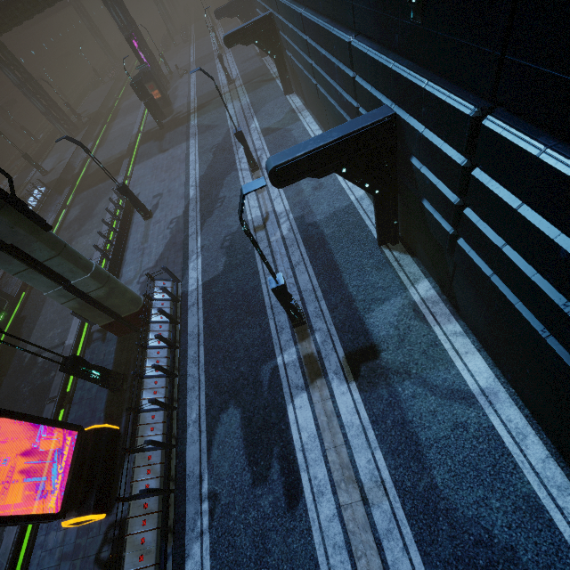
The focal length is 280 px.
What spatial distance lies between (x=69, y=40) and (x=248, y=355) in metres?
99.9

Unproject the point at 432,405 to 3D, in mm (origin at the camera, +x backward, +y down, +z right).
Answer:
(-7633, 3232, 3948)

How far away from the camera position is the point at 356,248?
1152cm

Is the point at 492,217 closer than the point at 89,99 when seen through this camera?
Yes

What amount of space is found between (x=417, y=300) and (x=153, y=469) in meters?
9.82

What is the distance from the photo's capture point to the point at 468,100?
4.90 metres

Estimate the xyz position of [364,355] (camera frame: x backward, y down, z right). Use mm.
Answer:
(-8961, 2226, 2506)

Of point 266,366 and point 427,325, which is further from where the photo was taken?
point 266,366

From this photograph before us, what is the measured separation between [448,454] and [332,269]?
678 cm

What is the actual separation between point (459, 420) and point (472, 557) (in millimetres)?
2623

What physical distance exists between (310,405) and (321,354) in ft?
5.35

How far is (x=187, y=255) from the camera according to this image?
14.9m

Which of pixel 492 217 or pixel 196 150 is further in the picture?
pixel 196 150

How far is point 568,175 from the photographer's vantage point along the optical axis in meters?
3.54

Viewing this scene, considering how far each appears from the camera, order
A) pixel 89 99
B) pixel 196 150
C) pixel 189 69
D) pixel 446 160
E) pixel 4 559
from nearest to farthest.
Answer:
pixel 446 160 → pixel 4 559 → pixel 196 150 → pixel 189 69 → pixel 89 99

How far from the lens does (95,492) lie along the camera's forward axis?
852 centimetres

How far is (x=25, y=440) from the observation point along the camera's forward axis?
1280cm

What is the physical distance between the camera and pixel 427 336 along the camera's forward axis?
28.5 feet

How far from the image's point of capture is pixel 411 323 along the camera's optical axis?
29.8 feet

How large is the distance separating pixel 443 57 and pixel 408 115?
171 cm

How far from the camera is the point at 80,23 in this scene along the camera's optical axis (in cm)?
7888

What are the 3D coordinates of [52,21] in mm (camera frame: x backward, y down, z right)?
(-65500, -60485, -53526)

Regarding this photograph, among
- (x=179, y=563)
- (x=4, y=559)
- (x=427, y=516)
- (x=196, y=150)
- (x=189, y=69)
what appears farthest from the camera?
(x=189, y=69)
